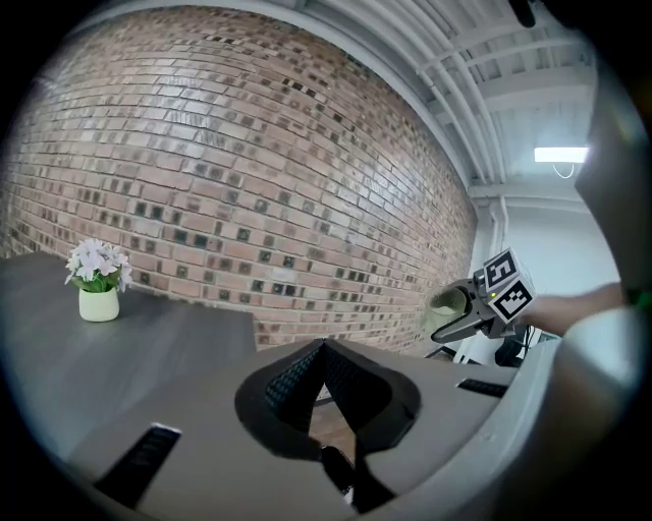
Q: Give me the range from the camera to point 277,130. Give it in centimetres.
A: 49.4
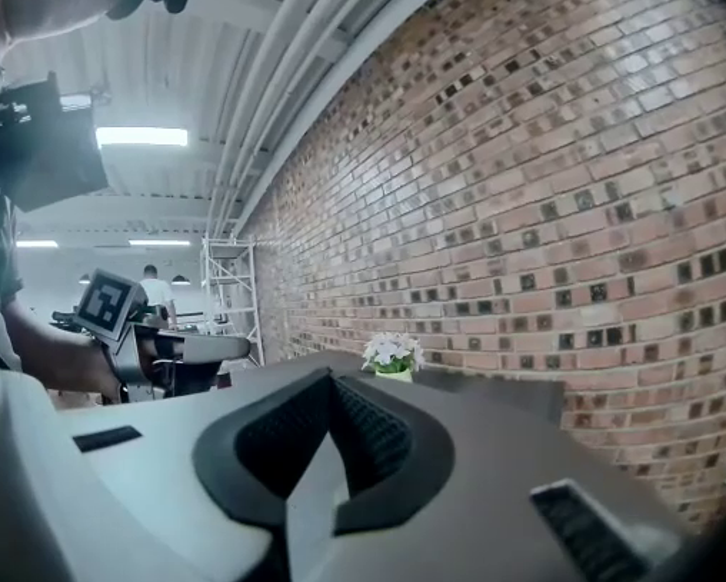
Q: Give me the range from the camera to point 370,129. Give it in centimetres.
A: 91.4
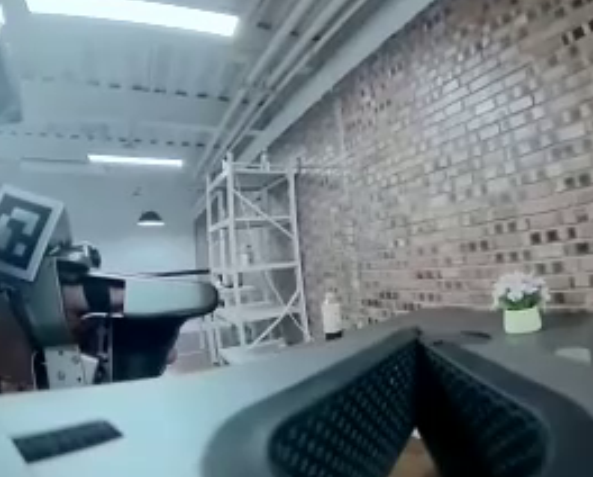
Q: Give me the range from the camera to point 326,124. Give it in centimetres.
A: 261.0
